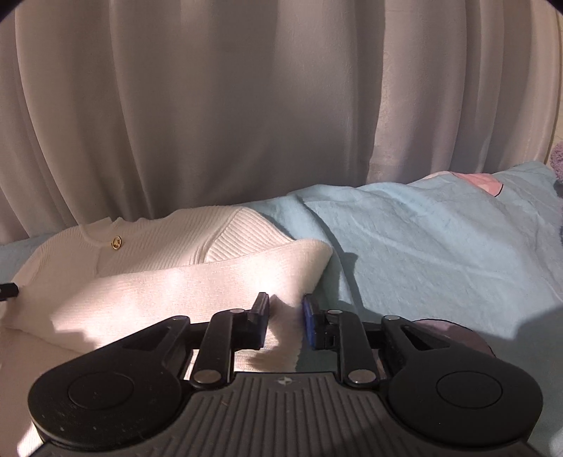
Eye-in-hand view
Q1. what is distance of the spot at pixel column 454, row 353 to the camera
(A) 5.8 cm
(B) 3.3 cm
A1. (A)

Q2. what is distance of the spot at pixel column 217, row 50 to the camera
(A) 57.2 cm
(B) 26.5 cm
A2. (B)

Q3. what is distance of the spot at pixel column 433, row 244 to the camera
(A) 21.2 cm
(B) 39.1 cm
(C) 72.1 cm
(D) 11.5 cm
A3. (A)

